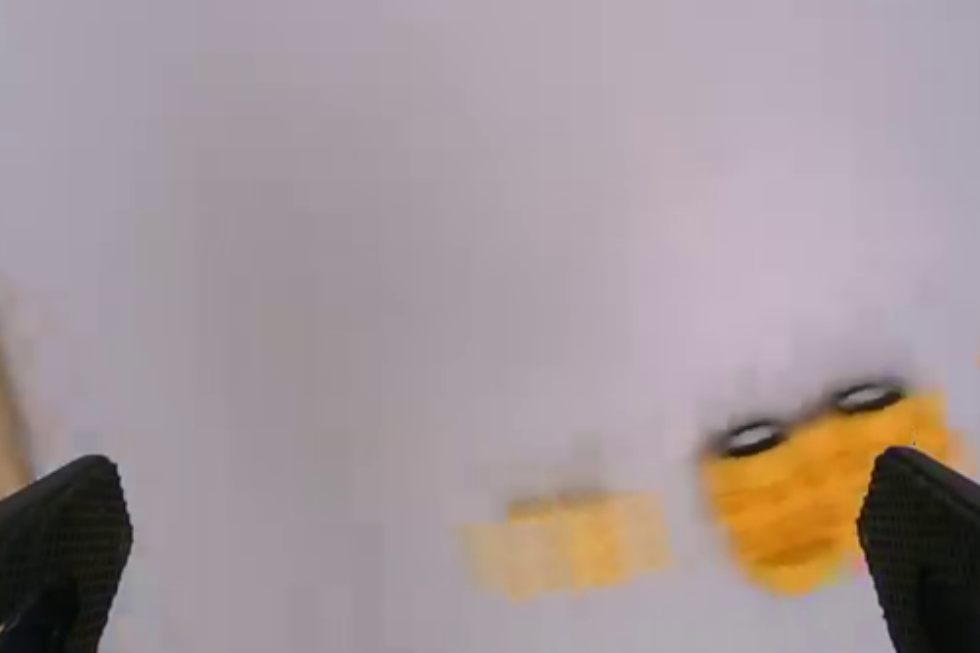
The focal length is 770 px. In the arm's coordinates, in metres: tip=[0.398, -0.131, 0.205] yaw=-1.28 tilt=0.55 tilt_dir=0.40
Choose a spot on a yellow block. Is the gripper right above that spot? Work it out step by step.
Yellow block: at (571, 548)
Where the gripper would land: (532, 345)
Error right in the image ≈ 0.015 m
Error up in the image ≈ -0.087 m
Image right, in the arm's axes = (cos(yaw), sin(yaw)) = (cos(-1.28), sin(-1.28)) = (0.287, -0.958)
Image up, in the arm's axes = (-sin(yaw), cos(yaw)) = (0.958, 0.287)
Move = error right * image right + error up * image up = 0.015 * (0.287, -0.958) + (-0.087) * (0.958, 0.287) = (-0.079, -0.039) m
Goal = tip + move = (0.398, -0.131) + (-0.079, -0.039) = (0.319, -0.170) m
Length of the move = sqrt((-0.079)^2 + (-0.039)^2) = 0.088 m
Lined up (within 0.02 m)? 0.088 >= 0.02, so no
